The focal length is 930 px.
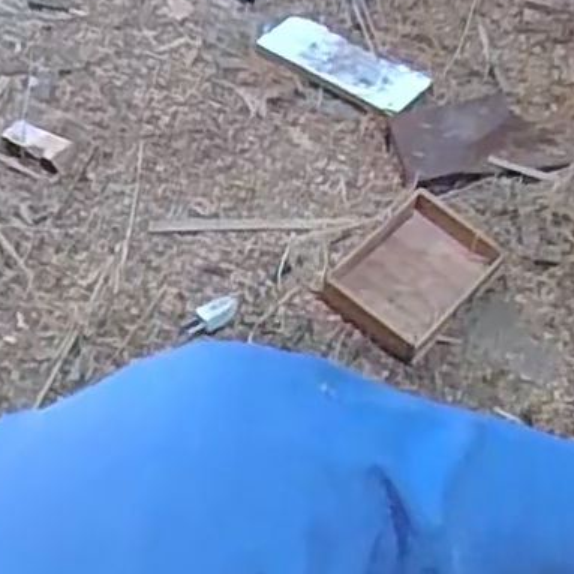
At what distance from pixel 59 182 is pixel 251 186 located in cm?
20.9

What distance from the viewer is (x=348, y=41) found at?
3.841ft

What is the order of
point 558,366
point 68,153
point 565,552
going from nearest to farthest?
point 565,552 < point 558,366 < point 68,153

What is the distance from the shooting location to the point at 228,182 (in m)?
1.023

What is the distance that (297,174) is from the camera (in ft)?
3.410

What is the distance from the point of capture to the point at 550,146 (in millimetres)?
1043

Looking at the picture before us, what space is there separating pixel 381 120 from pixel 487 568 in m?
0.643

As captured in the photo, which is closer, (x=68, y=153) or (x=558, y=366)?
(x=558, y=366)

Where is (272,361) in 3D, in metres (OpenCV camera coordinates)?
(-0.008, 0.037, 0.479)

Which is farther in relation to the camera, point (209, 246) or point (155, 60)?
point (155, 60)

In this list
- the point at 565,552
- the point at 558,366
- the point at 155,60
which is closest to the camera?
the point at 565,552

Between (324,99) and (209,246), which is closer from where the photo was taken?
(209,246)

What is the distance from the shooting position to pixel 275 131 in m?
1.086

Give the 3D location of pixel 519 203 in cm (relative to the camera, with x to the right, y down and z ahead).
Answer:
(24.7, -9.0, 98.3)

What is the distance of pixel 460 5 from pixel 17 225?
65.6cm

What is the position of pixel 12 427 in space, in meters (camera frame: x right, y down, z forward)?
(-0.129, 0.065, 0.449)

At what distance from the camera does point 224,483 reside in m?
0.444

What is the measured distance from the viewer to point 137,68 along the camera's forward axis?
1.135 m

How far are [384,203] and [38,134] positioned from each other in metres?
0.395

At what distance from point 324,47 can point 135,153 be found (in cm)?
29.2

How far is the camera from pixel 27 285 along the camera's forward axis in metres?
0.913

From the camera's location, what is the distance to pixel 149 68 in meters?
1.137

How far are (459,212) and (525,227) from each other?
70 millimetres
